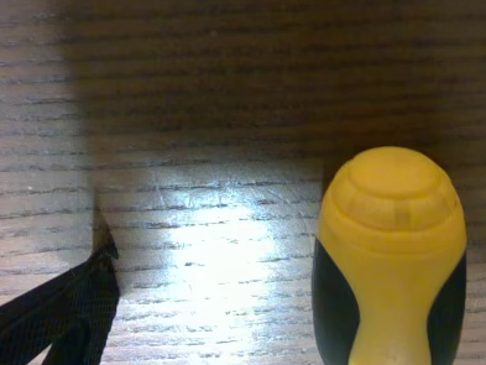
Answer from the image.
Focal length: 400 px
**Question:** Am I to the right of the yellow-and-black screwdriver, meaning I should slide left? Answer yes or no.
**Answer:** No.

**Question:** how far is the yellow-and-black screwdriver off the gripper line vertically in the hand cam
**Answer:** Up: 3 cm.

